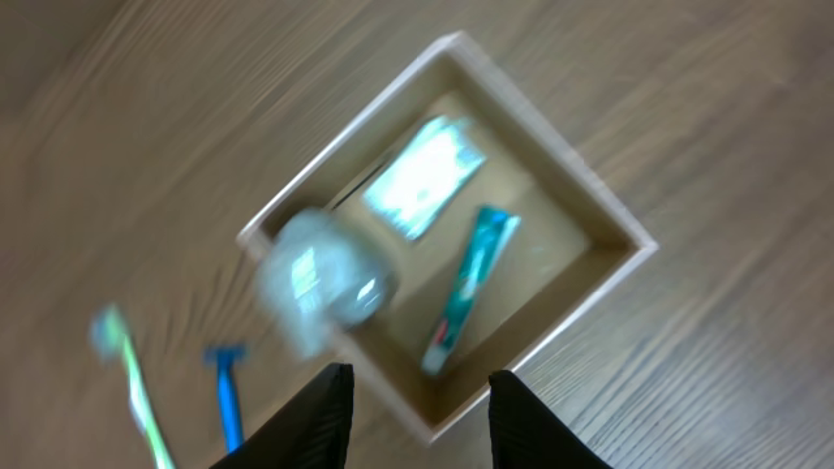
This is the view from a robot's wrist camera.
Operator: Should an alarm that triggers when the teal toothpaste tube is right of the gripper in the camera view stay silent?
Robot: no
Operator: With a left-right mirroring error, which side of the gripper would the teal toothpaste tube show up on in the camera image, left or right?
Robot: left
